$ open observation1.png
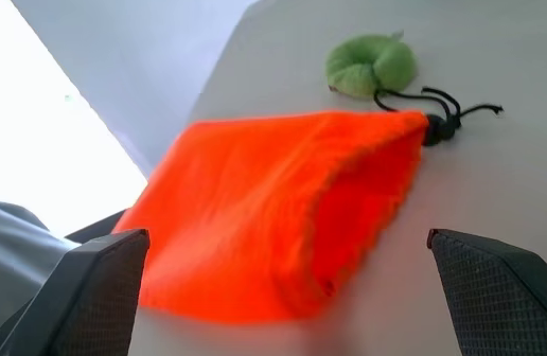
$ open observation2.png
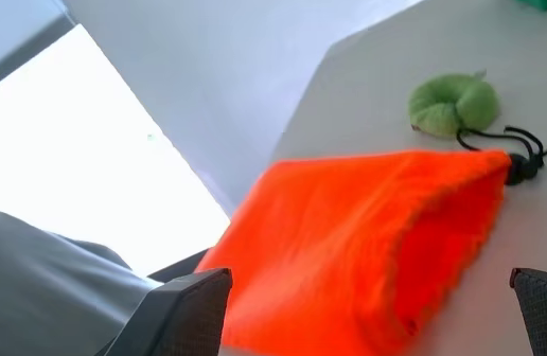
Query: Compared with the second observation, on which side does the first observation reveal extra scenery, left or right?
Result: Right
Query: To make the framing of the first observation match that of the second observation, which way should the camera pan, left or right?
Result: Left
